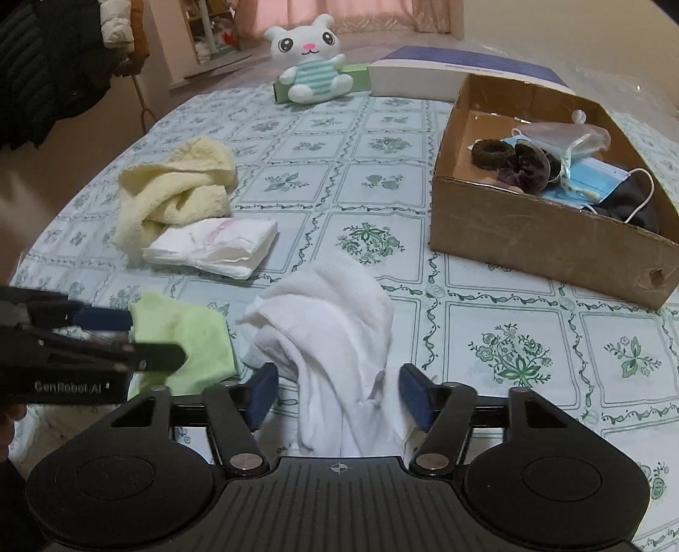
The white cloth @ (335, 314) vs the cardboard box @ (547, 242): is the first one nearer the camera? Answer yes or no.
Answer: yes
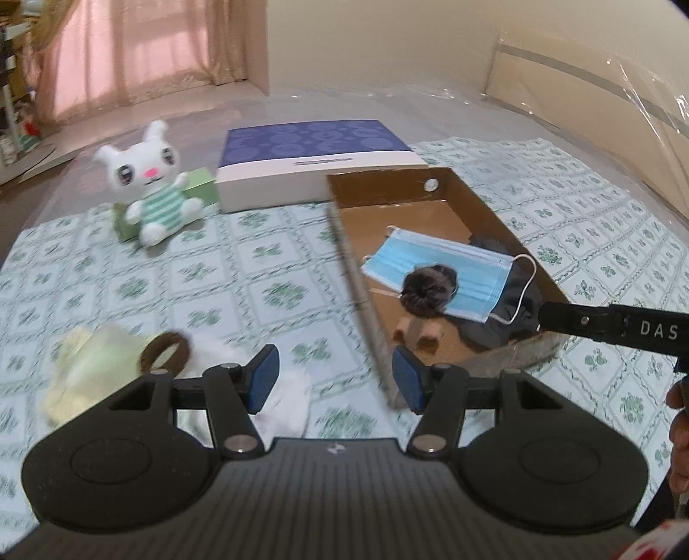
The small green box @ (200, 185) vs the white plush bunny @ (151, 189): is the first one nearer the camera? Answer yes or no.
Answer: no
